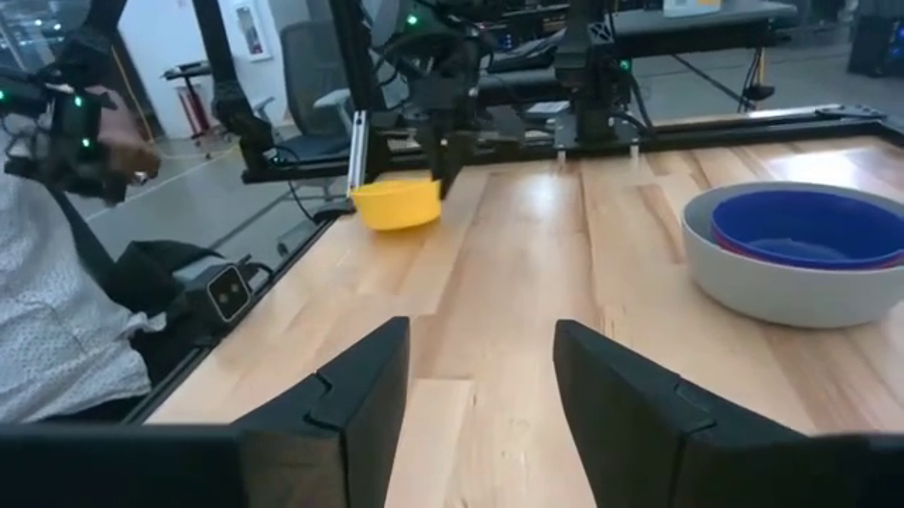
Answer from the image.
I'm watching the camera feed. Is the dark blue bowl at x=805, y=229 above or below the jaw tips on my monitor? above
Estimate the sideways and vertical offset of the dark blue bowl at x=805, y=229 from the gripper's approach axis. right by 0.286 metres and down by 0.056 metres
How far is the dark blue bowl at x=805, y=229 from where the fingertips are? about 0.396 metres
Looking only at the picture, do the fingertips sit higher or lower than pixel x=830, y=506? higher
